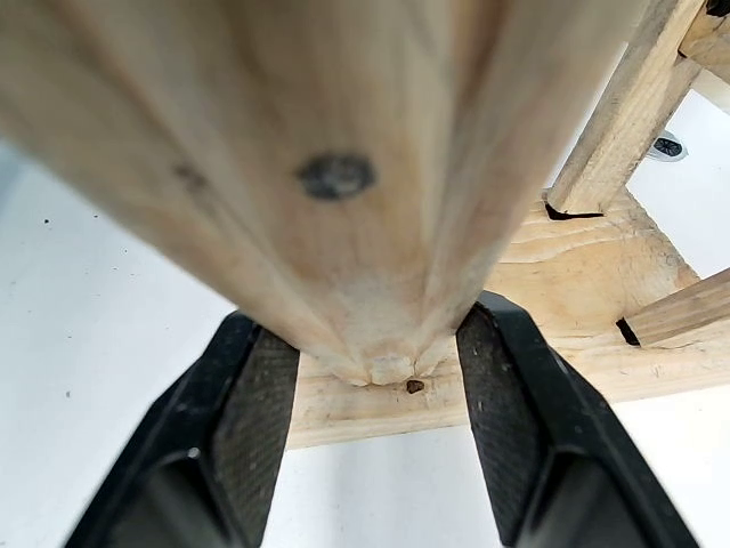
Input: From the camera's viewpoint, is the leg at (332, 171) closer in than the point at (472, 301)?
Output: yes
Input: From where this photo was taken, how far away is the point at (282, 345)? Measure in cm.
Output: The depth is 7.6cm.
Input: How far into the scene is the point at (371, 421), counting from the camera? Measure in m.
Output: The depth is 0.139m.
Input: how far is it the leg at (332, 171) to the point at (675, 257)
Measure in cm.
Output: 23.8cm or so.
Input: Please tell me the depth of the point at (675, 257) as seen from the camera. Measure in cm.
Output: I'd say 19.8cm.
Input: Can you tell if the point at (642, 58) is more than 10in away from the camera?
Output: no
